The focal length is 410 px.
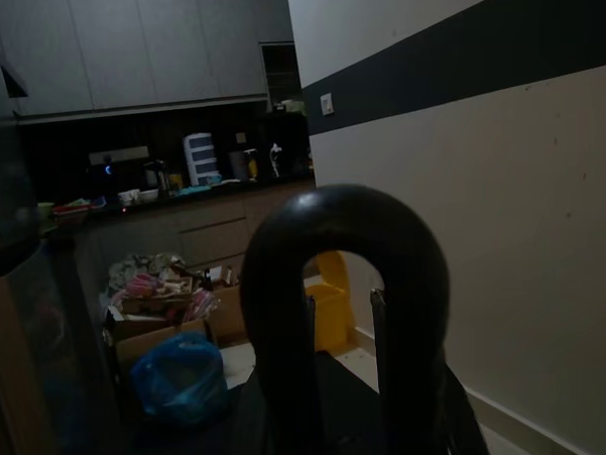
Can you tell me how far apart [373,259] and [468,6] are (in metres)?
1.157

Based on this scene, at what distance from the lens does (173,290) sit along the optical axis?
5.981ft

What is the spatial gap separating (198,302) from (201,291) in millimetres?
81

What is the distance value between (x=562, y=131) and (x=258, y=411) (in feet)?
3.322

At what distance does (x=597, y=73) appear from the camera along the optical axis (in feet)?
2.594

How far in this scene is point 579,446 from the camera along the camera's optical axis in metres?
1.046

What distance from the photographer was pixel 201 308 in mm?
1784

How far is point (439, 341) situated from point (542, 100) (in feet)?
3.347

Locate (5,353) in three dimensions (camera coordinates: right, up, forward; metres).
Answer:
(-0.484, -0.205, 0.667)

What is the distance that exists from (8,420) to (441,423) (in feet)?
2.722

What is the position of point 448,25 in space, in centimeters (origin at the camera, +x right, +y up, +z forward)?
(38.1, 53.1, 105.9)

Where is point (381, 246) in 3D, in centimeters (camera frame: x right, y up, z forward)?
(1.0, -0.3, 5.4)

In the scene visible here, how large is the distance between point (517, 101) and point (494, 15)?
207 mm

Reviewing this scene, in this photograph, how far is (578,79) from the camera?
32.33 inches

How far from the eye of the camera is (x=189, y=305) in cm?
178.2

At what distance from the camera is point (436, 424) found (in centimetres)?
6.9

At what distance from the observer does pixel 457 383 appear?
0.079 meters

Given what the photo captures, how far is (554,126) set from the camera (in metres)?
0.889
